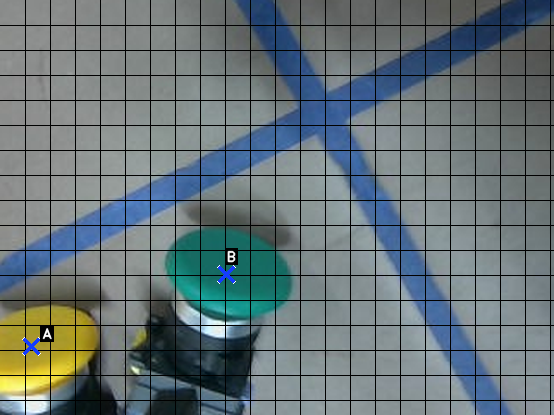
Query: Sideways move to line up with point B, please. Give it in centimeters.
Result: Left 5.6 centimetres.
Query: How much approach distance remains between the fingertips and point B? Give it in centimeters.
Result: 7.5 centimetres.
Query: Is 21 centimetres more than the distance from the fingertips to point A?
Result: Yes.
